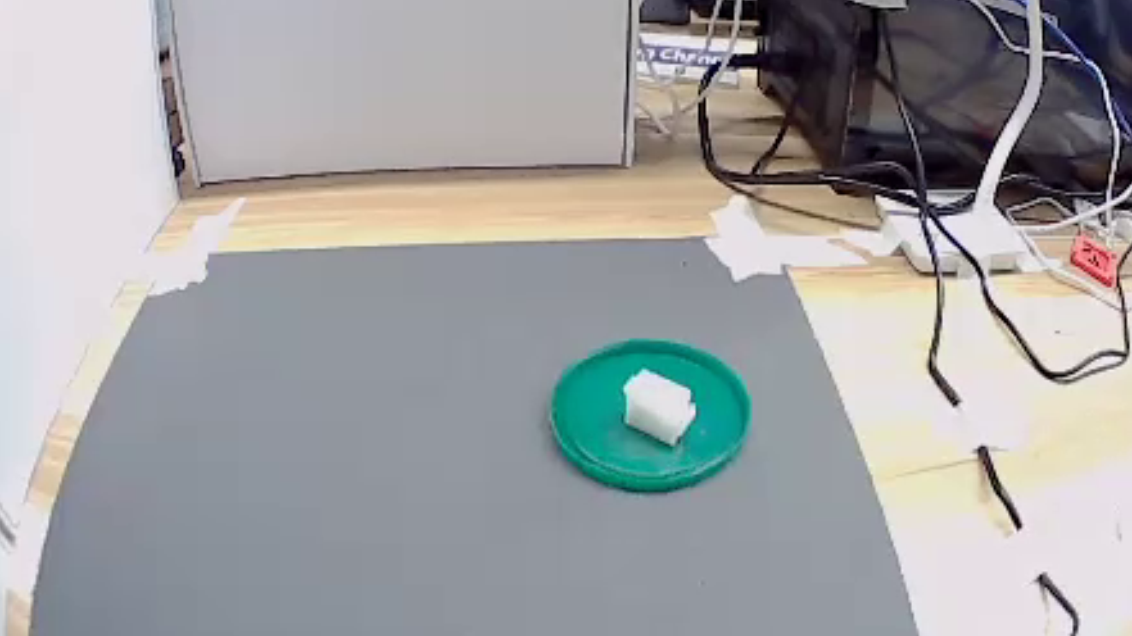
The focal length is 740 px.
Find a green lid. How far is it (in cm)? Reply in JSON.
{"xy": [699, 447], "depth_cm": 29.5}
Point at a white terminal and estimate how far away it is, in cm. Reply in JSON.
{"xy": [655, 403], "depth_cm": 30.2}
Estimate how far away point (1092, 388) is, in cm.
30.4
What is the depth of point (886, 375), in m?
0.329
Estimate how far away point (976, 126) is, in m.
0.465
